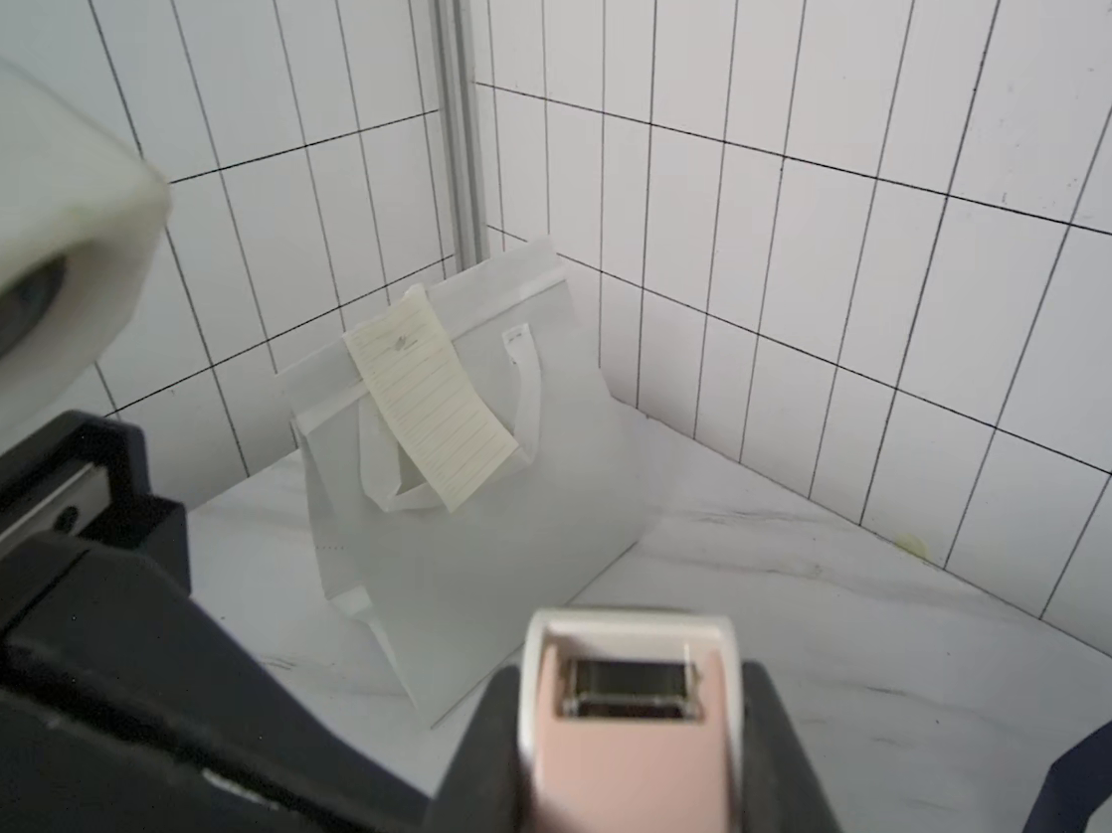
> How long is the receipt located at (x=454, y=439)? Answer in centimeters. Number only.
12.5
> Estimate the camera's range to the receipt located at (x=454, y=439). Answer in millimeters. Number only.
459
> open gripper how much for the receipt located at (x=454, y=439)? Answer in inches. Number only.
2.5
